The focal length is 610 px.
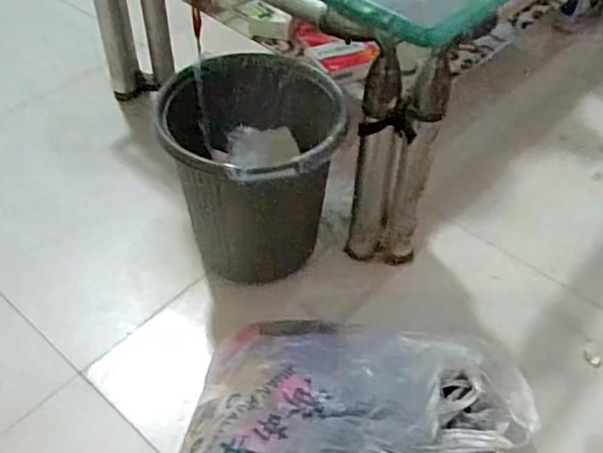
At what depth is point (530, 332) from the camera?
0.88 metres

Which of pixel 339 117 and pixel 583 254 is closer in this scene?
pixel 339 117

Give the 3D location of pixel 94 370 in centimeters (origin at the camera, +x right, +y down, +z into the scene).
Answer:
(-26.8, 18.7, 79.4)

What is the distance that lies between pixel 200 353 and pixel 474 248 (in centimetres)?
46.6

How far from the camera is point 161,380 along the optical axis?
0.82 m

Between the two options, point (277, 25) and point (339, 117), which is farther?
point (277, 25)

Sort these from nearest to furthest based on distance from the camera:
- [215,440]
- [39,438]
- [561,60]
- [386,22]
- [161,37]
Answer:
[215,440] → [386,22] → [39,438] → [161,37] → [561,60]

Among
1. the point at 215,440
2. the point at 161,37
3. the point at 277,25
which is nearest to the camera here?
the point at 215,440

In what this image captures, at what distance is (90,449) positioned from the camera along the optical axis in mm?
756

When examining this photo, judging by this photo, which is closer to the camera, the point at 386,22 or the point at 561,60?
the point at 386,22

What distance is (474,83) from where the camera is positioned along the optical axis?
3.858 feet

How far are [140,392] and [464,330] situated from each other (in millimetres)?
454

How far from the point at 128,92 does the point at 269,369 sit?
755 millimetres

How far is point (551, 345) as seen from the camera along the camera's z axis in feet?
2.83

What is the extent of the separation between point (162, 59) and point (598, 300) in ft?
3.00

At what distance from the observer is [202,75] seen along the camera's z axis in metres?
0.87

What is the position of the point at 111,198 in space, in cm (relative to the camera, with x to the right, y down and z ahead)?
(-31.3, -4.6, 101.3)

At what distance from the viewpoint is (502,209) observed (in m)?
1.05

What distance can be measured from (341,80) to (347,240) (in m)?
0.27

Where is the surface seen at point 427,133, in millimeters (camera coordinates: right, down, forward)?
(166, -123, 808)

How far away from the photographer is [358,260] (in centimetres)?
96.7

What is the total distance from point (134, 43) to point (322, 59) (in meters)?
0.40

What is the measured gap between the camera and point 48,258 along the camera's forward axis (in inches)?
36.01
